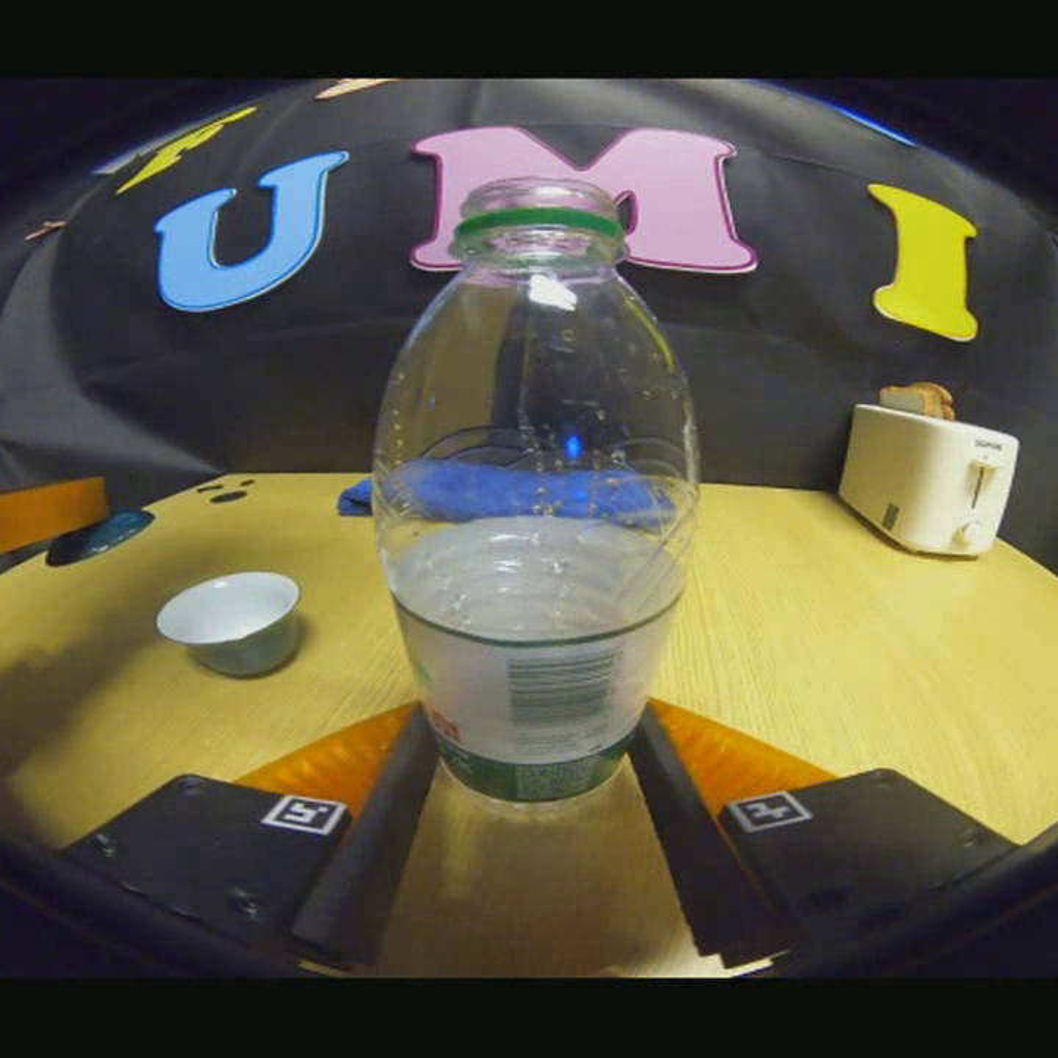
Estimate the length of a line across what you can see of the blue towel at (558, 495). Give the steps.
True size ≈ 5.3 cm
Endpoints: (391, 488), (670, 501)
Apparent size = √((670 − 391)² + (501 − 488)²) = 279 px
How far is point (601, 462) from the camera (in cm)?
7.4
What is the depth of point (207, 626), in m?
0.217
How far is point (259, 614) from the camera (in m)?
0.243
